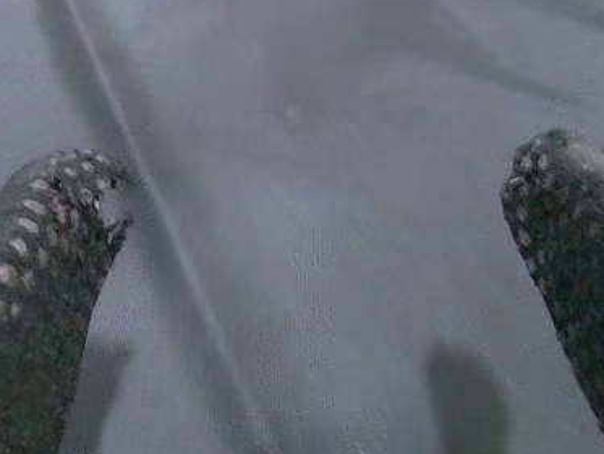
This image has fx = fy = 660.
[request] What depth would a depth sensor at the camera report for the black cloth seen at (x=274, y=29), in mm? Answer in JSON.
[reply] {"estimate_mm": 210}
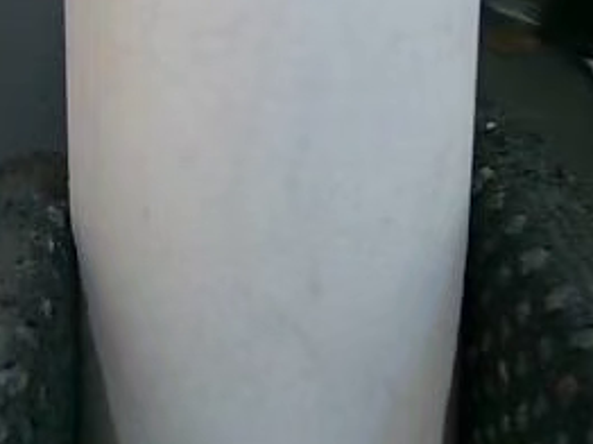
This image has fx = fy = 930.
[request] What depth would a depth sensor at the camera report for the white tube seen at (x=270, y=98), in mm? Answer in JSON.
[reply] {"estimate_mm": 66}
